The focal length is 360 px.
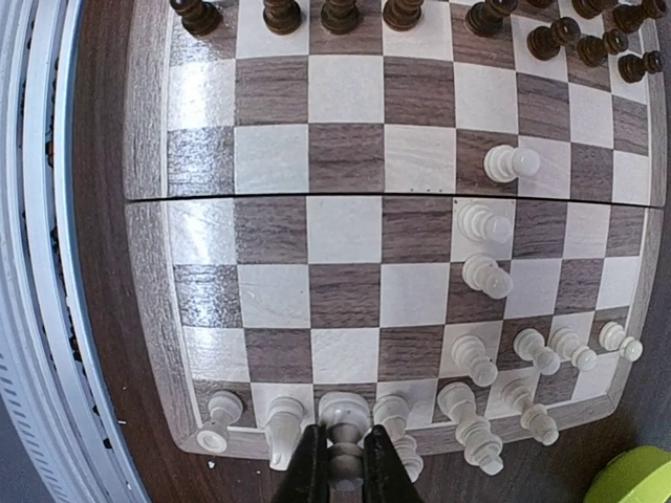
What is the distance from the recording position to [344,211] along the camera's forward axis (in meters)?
0.144

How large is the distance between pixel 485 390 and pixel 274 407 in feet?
0.355

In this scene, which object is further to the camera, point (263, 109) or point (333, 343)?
point (333, 343)

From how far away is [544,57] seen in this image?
0.424 ft

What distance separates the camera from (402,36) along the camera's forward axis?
0.130 meters

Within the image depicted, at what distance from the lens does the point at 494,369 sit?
0.135 meters

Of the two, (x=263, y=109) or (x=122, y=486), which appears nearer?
(x=263, y=109)

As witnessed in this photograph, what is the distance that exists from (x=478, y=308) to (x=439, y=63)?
11.1 centimetres

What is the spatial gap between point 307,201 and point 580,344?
0.150 m

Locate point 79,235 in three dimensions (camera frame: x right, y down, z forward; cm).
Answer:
(-15.1, -0.8, 16.7)

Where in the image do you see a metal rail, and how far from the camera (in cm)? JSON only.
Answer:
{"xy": [42, 262], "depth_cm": 16.9}

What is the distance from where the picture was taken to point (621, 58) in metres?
0.129

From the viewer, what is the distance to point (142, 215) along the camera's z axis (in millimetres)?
141

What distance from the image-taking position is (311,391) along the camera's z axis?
0.532 ft

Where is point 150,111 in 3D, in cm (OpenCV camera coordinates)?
(-8.3, -6.0, 13.2)

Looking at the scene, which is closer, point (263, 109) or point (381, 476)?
point (381, 476)

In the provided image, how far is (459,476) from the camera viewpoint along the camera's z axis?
21.1 cm

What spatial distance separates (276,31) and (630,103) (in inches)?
7.20
